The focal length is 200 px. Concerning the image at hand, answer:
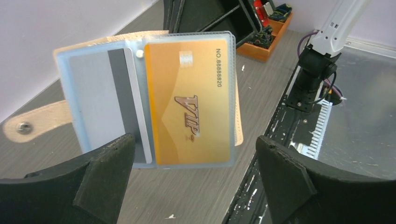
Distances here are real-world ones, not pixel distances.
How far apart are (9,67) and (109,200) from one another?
732 millimetres

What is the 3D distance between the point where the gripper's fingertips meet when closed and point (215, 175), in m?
0.362

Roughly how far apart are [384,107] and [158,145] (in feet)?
2.278

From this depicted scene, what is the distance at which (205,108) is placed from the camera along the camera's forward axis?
13.7 centimetres

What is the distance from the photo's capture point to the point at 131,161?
14.0cm

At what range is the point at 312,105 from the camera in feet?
1.878

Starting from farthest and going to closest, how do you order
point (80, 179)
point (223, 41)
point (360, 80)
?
point (360, 80), point (223, 41), point (80, 179)

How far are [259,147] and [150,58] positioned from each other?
94 millimetres

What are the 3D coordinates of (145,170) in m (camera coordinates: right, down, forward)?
(-0.130, 0.142, 0.499)

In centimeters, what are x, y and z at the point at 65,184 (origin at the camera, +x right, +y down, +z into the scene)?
(-4.7, 2.5, 7.1)

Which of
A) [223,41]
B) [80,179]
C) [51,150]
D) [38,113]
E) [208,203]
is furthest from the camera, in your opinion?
[51,150]

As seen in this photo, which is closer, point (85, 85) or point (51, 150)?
point (85, 85)

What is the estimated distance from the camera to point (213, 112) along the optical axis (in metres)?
0.138

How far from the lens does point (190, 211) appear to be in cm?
44.2

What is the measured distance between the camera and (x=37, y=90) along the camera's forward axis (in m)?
0.675

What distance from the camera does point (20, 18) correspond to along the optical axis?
57.5 cm

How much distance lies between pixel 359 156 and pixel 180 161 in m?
0.534

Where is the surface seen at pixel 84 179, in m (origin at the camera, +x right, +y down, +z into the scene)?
(-0.047, 0.027, 0.082)

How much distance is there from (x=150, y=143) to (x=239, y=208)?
0.370 metres

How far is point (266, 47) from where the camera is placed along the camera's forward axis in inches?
26.18

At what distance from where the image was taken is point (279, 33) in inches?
27.60

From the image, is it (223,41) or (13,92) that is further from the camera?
(13,92)

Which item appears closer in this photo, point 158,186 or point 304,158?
point 304,158

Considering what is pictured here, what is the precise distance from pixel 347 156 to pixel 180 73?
535 mm

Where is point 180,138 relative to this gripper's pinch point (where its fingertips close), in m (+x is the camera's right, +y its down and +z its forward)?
(-0.010, 0.000, -0.007)

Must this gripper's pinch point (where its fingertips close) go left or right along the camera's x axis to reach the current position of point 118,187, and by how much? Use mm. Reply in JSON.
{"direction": "left", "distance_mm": 44}

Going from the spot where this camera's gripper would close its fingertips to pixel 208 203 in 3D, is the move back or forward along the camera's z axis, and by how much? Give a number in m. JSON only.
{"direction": "forward", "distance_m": 0.299}
